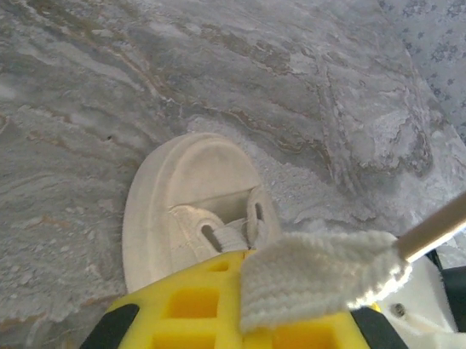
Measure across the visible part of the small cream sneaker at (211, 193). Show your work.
Physical size ≈ 9.0 cm
Edge pixels: (123, 225), (259, 177)
Size in pixels = √((259 − 123)² + (225 − 177)²) = 144 px
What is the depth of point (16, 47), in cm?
22.5
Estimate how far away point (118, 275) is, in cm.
19.9
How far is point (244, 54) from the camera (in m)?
0.358
